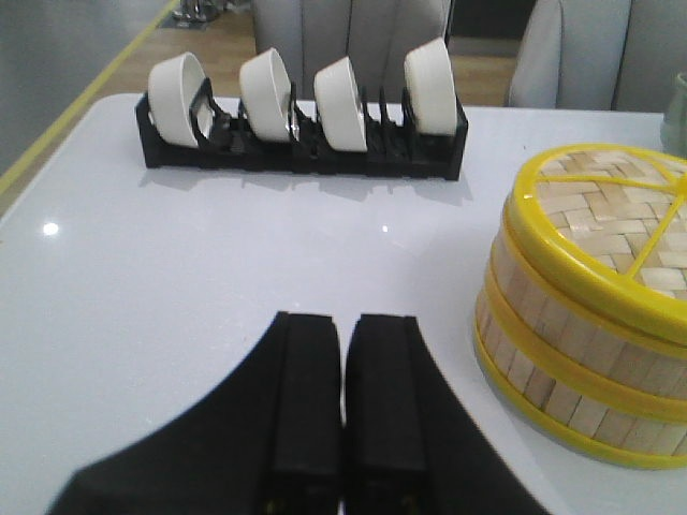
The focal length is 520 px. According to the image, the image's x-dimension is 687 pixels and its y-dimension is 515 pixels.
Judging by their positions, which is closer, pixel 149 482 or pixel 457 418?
pixel 149 482

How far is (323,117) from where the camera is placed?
0.642m

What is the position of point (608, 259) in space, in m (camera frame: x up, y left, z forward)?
(-0.016, -0.166, 0.334)

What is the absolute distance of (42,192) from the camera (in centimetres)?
61.6

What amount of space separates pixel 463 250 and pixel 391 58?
925 mm

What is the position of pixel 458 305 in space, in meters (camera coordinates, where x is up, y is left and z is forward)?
(-0.069, -0.110, 0.505)

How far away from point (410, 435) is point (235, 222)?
531 millimetres

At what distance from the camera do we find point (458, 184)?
68.0cm

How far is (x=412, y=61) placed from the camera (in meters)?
0.646

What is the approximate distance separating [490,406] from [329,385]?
0.364m

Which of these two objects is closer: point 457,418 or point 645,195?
point 457,418

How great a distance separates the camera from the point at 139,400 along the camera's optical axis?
0.403 meters

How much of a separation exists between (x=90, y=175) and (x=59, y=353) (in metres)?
0.285

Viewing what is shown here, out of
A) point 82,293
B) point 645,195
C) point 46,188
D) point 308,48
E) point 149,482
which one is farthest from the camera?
point 308,48

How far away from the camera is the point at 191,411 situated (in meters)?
0.079

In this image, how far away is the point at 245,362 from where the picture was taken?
0.094 meters

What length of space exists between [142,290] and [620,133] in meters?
0.726

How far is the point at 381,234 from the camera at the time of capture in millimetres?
588

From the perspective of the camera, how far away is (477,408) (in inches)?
16.35

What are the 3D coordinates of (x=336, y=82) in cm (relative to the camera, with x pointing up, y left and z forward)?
(18.3, 1.0, 63.4)

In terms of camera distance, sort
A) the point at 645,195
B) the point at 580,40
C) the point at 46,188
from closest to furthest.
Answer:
the point at 645,195, the point at 46,188, the point at 580,40

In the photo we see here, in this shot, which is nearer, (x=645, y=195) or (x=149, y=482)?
(x=149, y=482)

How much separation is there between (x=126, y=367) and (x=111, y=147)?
0.382 metres
